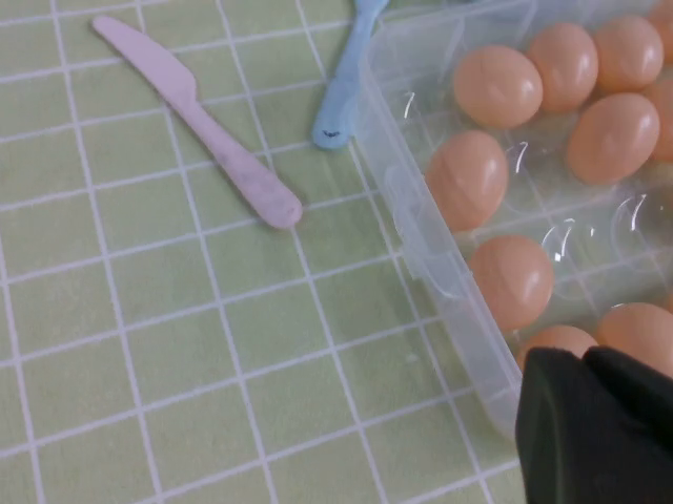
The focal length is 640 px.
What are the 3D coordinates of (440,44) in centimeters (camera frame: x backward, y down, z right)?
(-33.3, -11.1, 5.2)

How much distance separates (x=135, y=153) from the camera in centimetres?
33.5

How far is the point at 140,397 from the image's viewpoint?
28.7cm

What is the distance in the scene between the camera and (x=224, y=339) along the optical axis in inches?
11.84

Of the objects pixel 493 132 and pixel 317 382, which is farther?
pixel 493 132

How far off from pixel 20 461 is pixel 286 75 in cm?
23.8

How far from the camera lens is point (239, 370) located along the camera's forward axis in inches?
11.66

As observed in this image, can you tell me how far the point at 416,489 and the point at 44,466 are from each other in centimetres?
15.9

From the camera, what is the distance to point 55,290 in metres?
0.302

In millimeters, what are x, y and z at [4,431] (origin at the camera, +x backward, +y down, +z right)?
(-276, 74, -143)

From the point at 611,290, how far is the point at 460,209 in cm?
8.7

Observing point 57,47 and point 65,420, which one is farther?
point 57,47

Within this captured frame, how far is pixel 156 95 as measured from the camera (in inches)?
13.81

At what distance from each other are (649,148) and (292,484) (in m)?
0.240

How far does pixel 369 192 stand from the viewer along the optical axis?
34.0cm

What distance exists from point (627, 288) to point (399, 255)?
0.116 m

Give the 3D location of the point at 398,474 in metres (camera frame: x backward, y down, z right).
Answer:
(-0.284, 0.096, 0.026)

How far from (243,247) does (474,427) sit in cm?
14.1

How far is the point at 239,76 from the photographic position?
364mm

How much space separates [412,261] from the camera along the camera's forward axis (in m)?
0.323
